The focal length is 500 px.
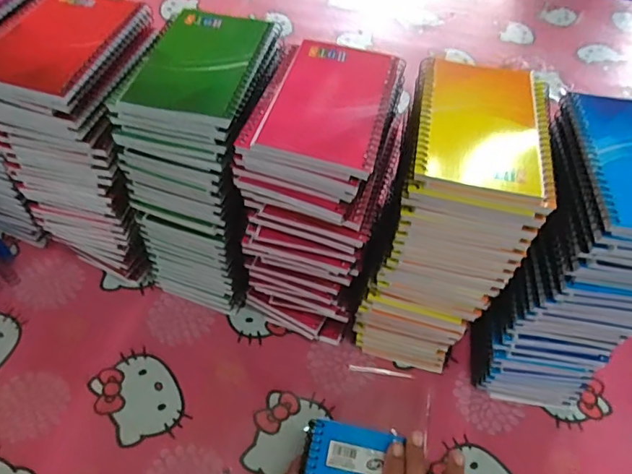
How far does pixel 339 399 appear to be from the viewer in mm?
478

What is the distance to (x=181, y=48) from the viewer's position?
0.38 metres

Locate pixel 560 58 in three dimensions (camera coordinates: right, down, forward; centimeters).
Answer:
(42.6, -31.1, 86.9)

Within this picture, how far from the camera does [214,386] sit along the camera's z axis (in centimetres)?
47.7

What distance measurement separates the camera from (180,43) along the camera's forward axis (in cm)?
39.0

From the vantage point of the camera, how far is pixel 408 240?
0.36 metres

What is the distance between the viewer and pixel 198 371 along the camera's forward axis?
1.588 feet

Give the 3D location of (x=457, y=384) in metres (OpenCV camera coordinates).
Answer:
(0.140, 0.146, 0.492)

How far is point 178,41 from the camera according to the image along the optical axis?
393mm

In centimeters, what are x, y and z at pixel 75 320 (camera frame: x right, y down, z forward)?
(-24.6, 8.5, 50.8)

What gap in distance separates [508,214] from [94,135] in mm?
314

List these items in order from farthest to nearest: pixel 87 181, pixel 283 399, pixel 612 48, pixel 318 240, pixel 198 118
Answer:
pixel 612 48, pixel 283 399, pixel 87 181, pixel 318 240, pixel 198 118

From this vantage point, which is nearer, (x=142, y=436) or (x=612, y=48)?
(x=142, y=436)

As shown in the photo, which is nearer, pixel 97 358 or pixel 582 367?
pixel 582 367

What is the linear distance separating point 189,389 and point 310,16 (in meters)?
0.69

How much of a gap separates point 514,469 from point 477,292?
185mm

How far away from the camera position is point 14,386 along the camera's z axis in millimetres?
468

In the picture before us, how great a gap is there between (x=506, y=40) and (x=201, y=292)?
72.2cm

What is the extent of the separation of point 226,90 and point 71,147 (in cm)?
14.2

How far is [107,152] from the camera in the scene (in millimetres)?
403

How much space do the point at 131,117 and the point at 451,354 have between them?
37.3cm

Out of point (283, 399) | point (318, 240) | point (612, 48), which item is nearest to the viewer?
point (318, 240)

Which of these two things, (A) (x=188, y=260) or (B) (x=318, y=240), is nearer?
(B) (x=318, y=240)
